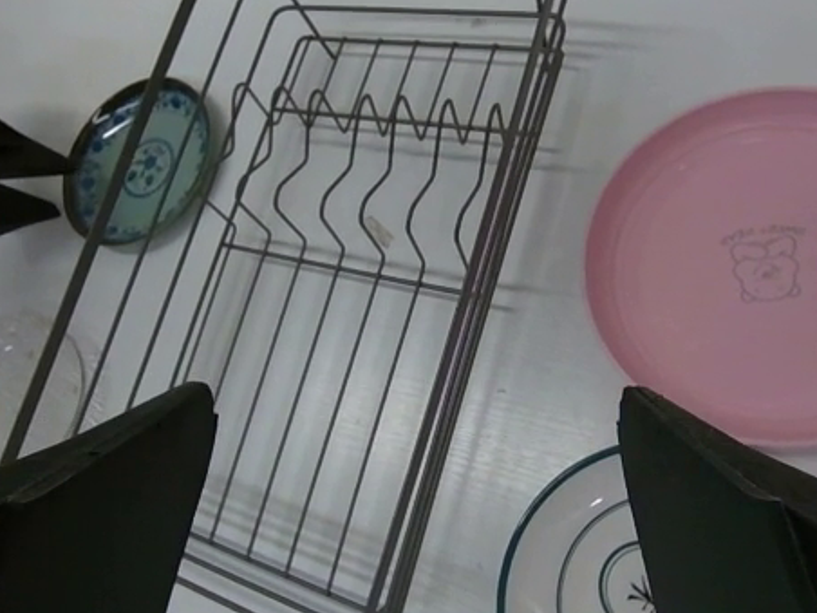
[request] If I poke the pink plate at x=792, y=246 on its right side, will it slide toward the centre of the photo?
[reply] yes
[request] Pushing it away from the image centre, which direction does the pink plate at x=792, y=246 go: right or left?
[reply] right
